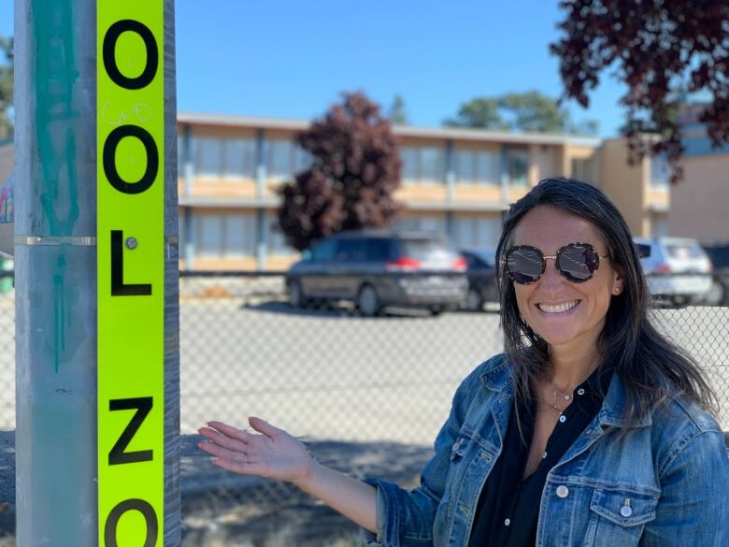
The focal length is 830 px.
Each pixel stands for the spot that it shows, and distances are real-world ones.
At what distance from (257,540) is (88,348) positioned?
2953 millimetres

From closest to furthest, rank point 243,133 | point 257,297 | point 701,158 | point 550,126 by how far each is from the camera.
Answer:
1. point 257,297
2. point 701,158
3. point 243,133
4. point 550,126

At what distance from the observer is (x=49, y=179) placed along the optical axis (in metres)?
1.50

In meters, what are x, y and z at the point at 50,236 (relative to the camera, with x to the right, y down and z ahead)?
(-0.56, -0.07, 1.50)

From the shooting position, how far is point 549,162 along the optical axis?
120 feet

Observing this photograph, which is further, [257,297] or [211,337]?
[257,297]

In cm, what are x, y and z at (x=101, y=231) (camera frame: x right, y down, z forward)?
(-47, -8, 150)

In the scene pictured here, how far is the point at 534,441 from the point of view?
1.98 meters

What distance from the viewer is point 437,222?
35.3 metres

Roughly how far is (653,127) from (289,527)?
136 inches

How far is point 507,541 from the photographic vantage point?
1.84m

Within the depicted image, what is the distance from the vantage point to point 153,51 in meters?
1.56

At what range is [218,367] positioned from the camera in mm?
10453

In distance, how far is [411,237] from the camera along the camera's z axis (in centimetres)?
1658

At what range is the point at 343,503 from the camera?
2061mm

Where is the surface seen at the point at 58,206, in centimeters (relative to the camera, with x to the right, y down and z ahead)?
(-55, -12, 150)

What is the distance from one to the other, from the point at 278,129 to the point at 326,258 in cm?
1461

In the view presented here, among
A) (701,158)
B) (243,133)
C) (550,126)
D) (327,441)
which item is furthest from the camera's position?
(550,126)

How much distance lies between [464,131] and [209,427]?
109 feet

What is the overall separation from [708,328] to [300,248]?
2364cm

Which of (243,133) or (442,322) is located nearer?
(442,322)

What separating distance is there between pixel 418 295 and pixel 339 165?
12.3m

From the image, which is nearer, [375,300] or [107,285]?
[107,285]
